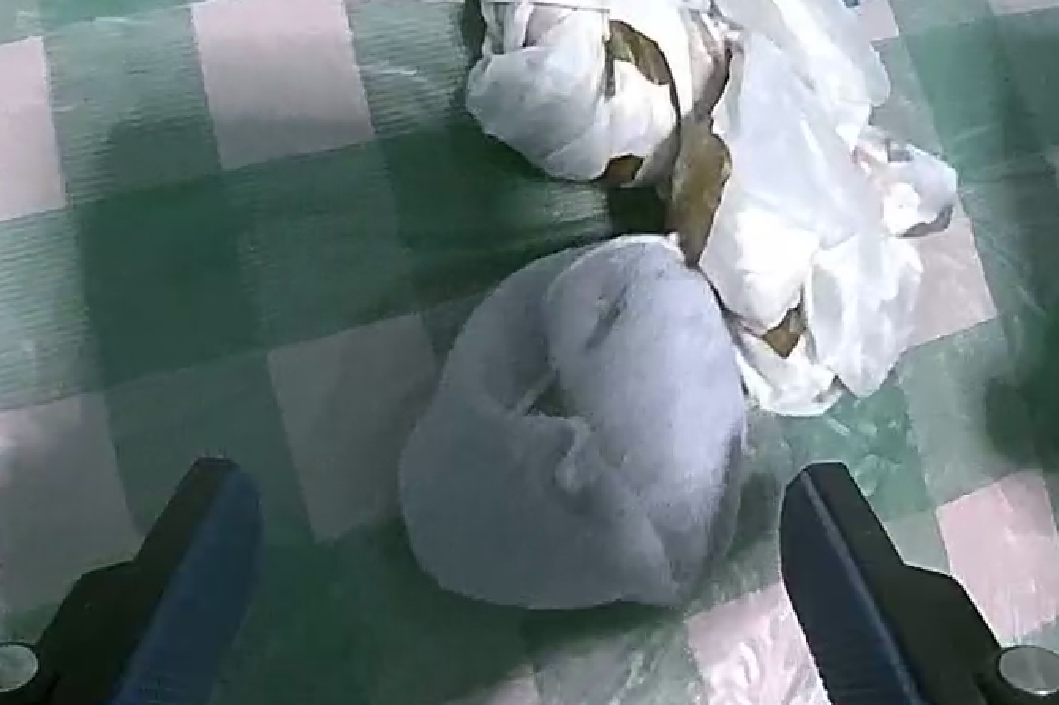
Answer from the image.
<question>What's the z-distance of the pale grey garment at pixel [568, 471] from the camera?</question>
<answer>13.0 centimetres, roughly.</answer>
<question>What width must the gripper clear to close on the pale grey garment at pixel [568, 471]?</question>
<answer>It measures about 5.0 centimetres.</answer>
